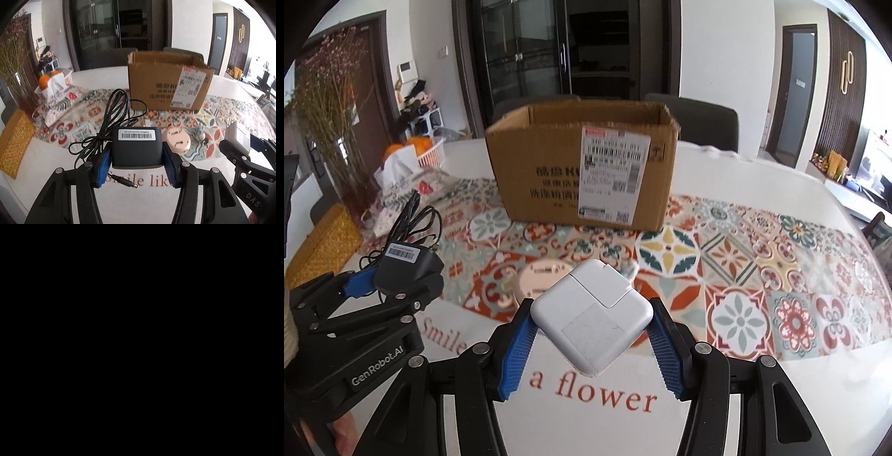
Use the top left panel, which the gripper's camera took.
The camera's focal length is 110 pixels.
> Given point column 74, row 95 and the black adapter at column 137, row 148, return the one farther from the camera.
Point column 74, row 95 is farther.
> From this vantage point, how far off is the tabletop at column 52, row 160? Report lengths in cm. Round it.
Depth: 21 centimetres.
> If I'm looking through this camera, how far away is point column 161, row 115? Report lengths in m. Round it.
It's about 0.31 metres away.
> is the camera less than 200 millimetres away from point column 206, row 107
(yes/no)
No.
